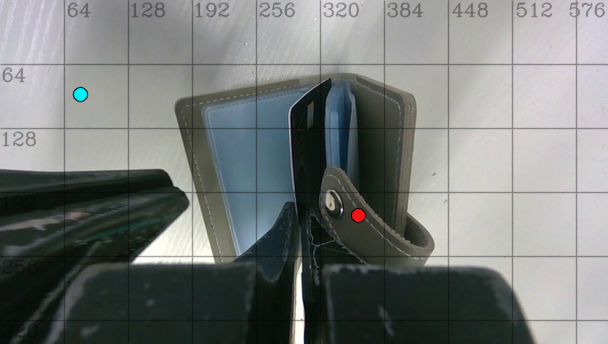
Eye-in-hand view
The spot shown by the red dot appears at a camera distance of 95 millimeters.
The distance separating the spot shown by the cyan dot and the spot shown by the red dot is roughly 145 millimeters.
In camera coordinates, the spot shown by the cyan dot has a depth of 149 millimeters.
